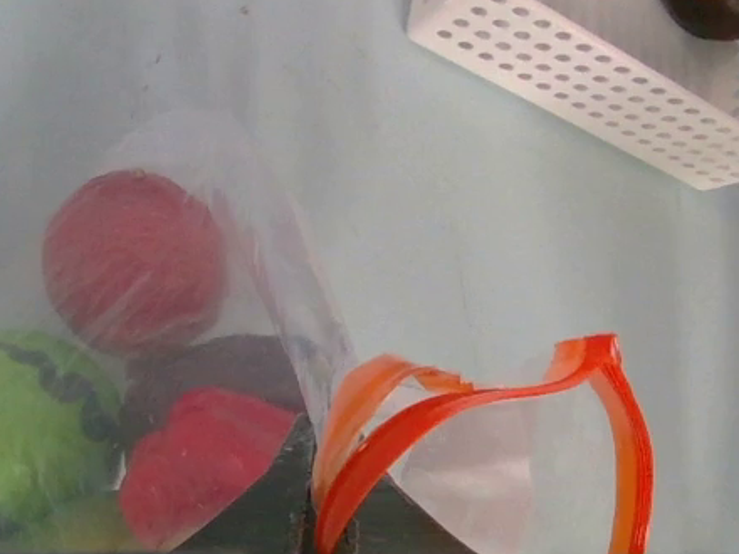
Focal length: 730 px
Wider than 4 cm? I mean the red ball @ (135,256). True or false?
True.
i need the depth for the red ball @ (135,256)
32.8 cm.
